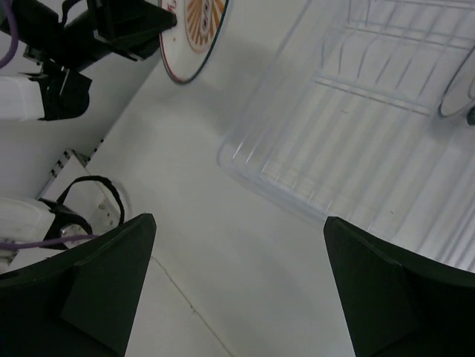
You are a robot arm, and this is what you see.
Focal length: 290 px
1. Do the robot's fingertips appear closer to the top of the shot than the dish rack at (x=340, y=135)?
no
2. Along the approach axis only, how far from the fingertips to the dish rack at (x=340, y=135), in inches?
10.5
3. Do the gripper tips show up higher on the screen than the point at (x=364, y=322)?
yes
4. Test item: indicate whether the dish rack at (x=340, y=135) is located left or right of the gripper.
right
